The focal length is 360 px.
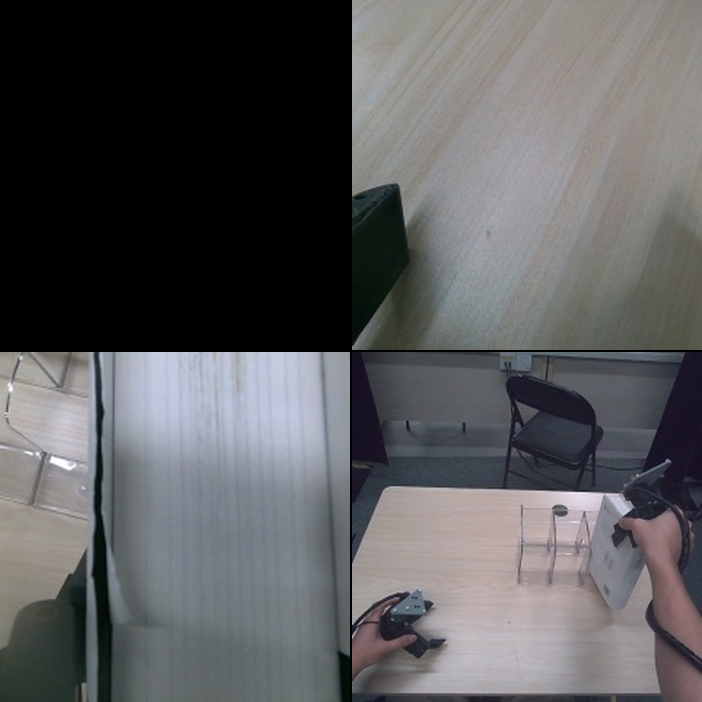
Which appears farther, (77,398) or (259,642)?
(77,398)

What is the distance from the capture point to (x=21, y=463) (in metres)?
0.30

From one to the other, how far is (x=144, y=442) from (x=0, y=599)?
0.28 m

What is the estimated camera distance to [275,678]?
6.6 cm

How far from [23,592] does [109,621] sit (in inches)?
10.34

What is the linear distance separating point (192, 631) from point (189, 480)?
0.094 feet

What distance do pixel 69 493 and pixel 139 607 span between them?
248mm

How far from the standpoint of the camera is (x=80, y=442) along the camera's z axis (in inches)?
11.73

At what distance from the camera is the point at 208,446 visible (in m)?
0.07

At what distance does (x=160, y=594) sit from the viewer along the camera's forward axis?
0.07 m

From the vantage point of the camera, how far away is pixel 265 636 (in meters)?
0.07

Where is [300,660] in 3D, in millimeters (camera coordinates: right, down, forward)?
(23, 25, 66)

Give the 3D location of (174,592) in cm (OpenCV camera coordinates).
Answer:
(0.0, 1.3, 6.8)

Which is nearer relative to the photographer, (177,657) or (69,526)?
(177,657)

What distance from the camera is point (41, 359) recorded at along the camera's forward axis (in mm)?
299

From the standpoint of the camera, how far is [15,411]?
0.981ft

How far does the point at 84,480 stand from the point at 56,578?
3.42 inches

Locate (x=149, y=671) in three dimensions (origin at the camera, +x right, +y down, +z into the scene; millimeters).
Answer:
(-5, 28, 67)

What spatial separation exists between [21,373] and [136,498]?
29.0cm

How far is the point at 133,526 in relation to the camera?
69 millimetres
